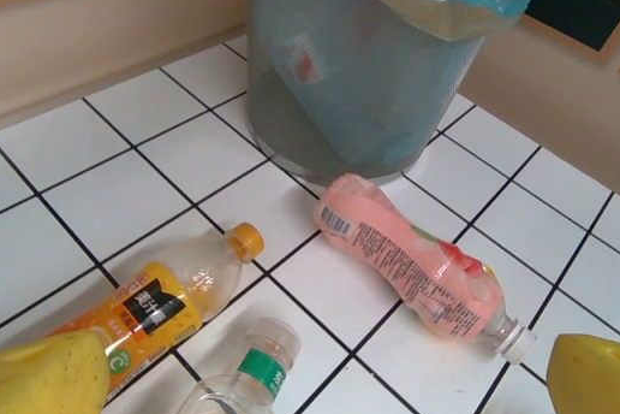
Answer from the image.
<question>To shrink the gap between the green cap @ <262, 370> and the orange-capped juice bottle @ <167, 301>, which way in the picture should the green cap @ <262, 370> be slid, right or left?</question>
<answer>left</answer>
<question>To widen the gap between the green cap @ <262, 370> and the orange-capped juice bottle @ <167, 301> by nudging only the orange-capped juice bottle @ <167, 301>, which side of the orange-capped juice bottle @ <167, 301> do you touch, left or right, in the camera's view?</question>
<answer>right</answer>
